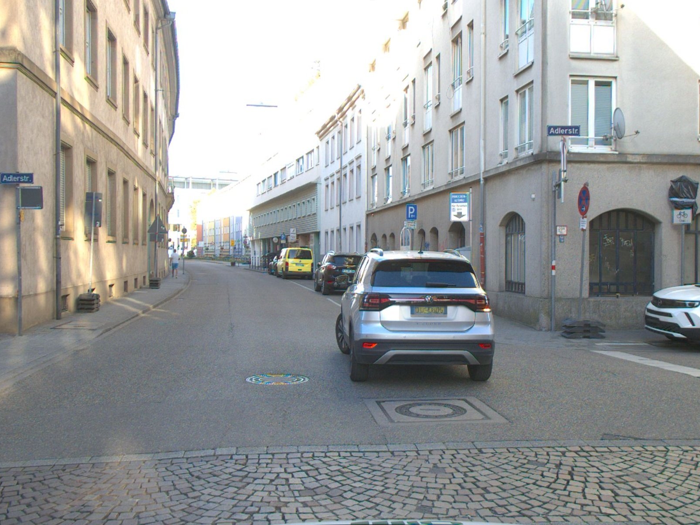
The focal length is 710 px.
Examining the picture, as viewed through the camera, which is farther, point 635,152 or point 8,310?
point 635,152

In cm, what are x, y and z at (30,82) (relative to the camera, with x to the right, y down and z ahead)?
(-653, -352, 1465)

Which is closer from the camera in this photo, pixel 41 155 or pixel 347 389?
pixel 347 389

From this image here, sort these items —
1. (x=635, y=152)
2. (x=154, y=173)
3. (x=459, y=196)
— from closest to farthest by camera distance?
(x=635, y=152)
(x=459, y=196)
(x=154, y=173)

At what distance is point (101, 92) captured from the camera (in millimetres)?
21379

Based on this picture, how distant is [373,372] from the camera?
358 inches

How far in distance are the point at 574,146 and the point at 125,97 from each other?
17745 mm

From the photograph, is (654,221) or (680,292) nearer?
(680,292)

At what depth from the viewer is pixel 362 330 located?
7997 millimetres

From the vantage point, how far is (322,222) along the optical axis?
51551 mm

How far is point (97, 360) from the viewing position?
10796 mm

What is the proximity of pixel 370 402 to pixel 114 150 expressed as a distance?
728 inches

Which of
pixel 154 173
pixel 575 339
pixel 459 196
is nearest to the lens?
pixel 575 339

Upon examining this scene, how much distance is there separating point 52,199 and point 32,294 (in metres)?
2.50

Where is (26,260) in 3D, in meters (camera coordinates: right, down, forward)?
(-6.49, -0.05, 14.36)

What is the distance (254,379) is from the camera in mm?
8800

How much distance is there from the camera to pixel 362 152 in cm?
3811

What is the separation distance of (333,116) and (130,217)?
2056cm

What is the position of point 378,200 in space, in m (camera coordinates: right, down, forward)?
(1.38, -2.84, 33.76)

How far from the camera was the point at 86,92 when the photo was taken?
19.4 meters

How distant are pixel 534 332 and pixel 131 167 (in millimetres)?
18163

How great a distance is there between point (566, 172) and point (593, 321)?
2920 millimetres

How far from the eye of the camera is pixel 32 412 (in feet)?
23.5
